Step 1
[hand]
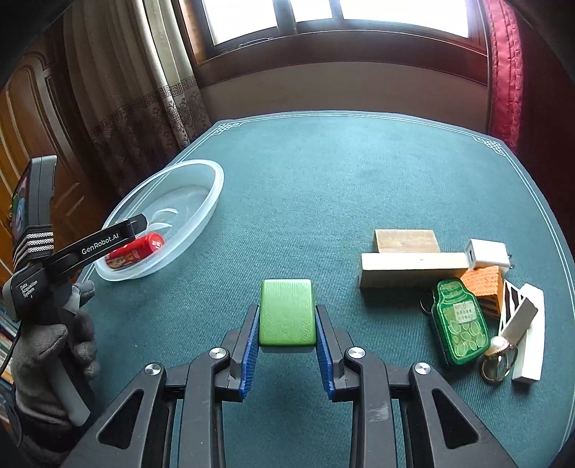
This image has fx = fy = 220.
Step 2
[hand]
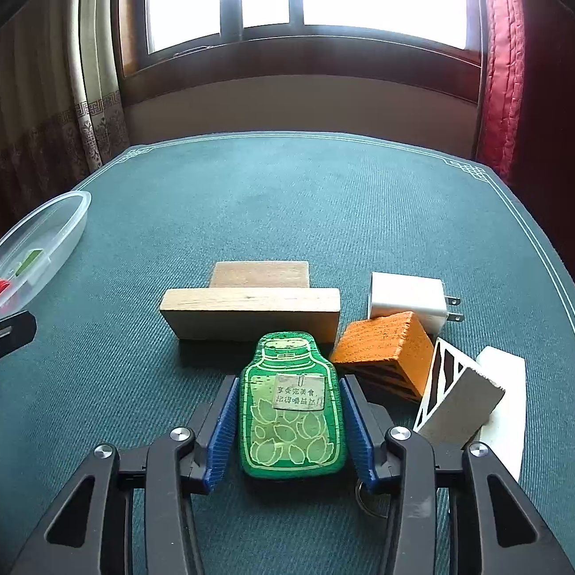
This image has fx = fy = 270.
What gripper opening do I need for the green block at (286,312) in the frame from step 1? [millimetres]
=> 28
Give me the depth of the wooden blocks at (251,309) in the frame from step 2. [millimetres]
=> 123
